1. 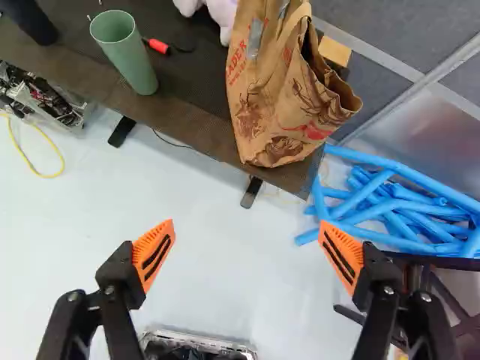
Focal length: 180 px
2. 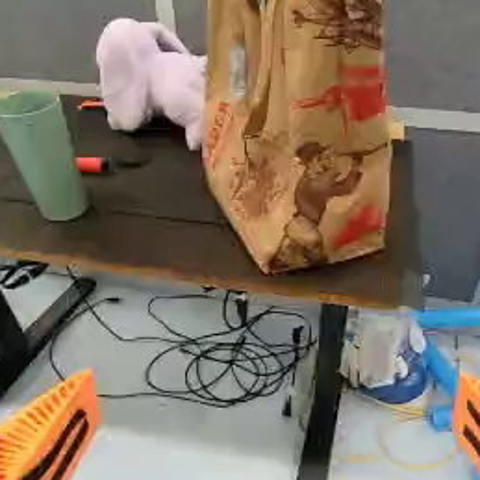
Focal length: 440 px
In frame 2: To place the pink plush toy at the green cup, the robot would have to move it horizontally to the left in the image.
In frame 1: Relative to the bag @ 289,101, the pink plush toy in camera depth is farther.
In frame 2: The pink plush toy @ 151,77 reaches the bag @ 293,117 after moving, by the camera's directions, 10 inches right, 9 inches down and 16 inches back.
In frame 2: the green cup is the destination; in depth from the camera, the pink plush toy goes closer
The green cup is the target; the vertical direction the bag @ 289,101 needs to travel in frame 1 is up.
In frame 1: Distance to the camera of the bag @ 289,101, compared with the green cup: closer.
